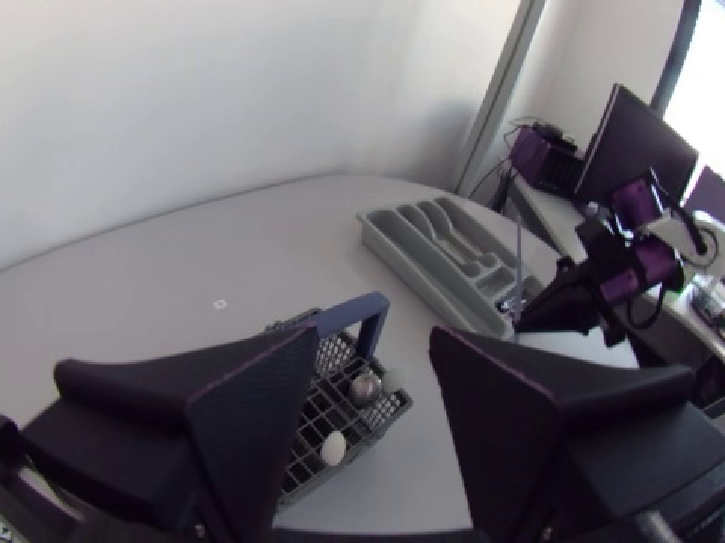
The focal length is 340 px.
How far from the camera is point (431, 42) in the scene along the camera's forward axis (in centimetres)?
81.1

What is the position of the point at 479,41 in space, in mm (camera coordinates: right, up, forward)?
(404, 793, 941)

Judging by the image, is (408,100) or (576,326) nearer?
(576,326)

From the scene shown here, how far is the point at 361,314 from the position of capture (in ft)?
0.846

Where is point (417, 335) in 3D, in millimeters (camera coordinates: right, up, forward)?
(87, -103, 537)

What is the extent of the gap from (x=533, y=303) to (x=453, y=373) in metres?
0.300

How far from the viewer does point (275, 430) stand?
0.243 feet

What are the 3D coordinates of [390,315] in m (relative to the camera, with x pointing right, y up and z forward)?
(0.045, -0.073, 0.557)

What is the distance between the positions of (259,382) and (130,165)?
625 millimetres

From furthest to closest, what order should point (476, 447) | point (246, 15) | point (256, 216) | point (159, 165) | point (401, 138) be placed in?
point (401, 138)
point (256, 216)
point (159, 165)
point (246, 15)
point (476, 447)

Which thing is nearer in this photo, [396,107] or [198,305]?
[198,305]

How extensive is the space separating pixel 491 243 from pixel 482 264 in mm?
79

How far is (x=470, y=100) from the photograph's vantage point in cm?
113.6

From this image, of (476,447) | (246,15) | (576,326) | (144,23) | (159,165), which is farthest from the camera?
(159,165)

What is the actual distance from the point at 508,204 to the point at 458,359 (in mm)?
1550

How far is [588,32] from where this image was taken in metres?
1.366

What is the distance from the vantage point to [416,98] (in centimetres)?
93.8

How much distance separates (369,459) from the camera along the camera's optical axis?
37.0 cm

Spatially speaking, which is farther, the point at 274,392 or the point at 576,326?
the point at 576,326

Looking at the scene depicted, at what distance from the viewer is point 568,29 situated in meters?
1.407

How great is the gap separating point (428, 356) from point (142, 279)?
1.539 feet

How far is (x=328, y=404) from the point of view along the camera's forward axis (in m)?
0.294

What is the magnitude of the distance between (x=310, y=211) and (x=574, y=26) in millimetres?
2099
